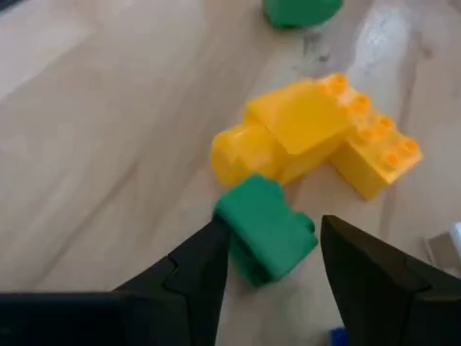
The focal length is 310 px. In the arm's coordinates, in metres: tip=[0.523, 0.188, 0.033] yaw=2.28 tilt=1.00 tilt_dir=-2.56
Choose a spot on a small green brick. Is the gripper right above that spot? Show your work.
Small green brick: at (265, 231)
Where the gripper would land: (274, 226)
Gap right in the picture ≈ -0.006 m
Gap up in the picture ≈ -0.007 m
Picture right, in the arm's axes = (cos(yaw), sin(yaw)) = (cos(2.28), sin(2.28)) = (-0.651, 0.759)
Picture up, in the arm's axes = (-sin(yaw), cos(yaw)) = (-0.759, -0.651)
Move = gap right × picture right + gap up × picture up = -0.006 × (-0.651, 0.759) + (-0.007) × (-0.759, -0.651) = (0.009, 0.000) m
New position = tip + move = (0.523, 0.188) + (0.009, 0.000) = (0.532, 0.188) m
Distance to move = √(0.009² + 0.000²) = 0.009 m
Lined up (within 0.02 m)? 0.009 < 0.02, so yes
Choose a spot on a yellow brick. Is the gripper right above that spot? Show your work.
Yellow brick: at (313, 135)
Where the gripper would land: (274, 226)
Gap right in the picture ≈ 0.016 m
Gap up in the picture ≈ 0.038 m
Picture right, in the arm's axes = (cos(yaw), sin(yaw)) = (cos(2.28), sin(2.28)) = (-0.651, 0.759)
Picture up, in the arm's axes = (-sin(yaw), cos(yaw)) = (-0.759, -0.651)
Move = gap right × picture right + gap up × picture up = 0.016 × (-0.651, 0.759) + 0.038 × (-0.759, -0.651) = (-0.039, -0.013) m
New position = tip + move = (0.523, 0.188) + (-0.039, -0.013) = (0.484, 0.175) m
Distance to move = √((-0.039)² + (-0.013)²) = 0.041 m
Lined up (within 0.02 m)? 0.041 ≥ 0.02, so no
